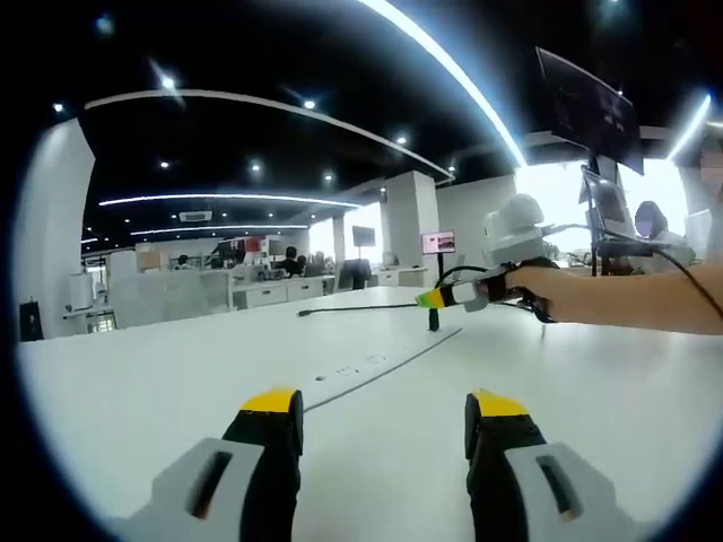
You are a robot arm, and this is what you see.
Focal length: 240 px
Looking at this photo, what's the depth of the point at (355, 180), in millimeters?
4905 mm

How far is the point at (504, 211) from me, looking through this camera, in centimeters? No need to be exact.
24 cm

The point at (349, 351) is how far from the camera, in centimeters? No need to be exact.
31 cm

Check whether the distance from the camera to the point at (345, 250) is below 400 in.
yes

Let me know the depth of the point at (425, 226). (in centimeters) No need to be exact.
428 cm

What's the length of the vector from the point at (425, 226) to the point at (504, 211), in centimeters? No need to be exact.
419 cm

